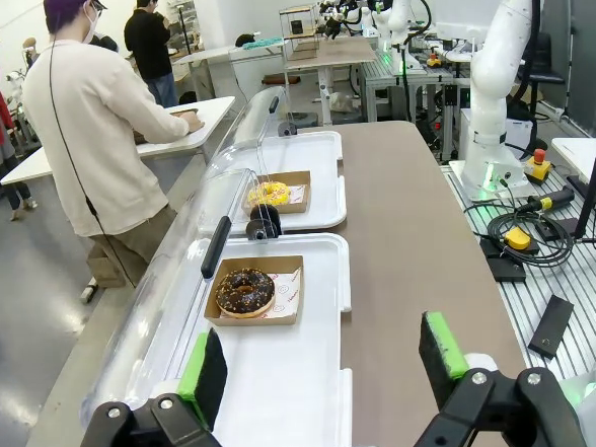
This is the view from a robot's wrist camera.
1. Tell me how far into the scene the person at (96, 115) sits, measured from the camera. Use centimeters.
approximately 81.0 centimeters
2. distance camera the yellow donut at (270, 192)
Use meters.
approximately 0.783 meters
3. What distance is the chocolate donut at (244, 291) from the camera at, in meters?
approximately 0.558 meters
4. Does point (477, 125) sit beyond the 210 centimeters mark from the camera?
no
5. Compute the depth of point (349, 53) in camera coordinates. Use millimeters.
approximately 2439 millimeters
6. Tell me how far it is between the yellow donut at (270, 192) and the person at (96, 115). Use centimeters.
approximately 49.8 centimeters
